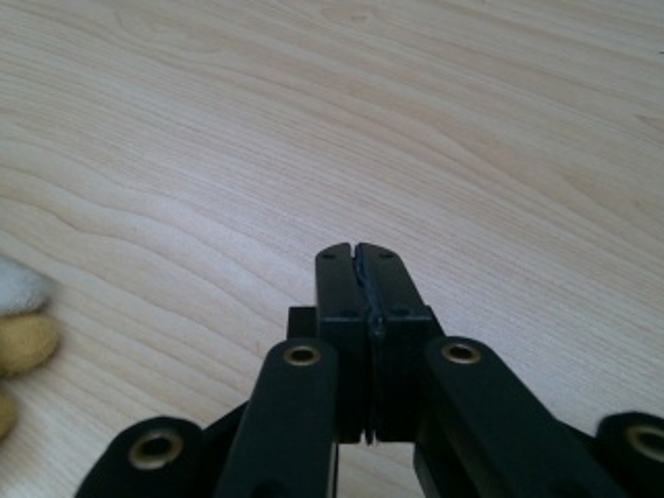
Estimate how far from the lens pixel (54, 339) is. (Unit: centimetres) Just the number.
15.6
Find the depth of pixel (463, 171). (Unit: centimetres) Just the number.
20.8
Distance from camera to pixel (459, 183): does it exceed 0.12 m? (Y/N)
Y.
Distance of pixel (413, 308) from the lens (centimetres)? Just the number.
8.0
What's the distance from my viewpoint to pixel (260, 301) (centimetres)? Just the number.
17.1
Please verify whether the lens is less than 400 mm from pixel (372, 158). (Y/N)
Y.
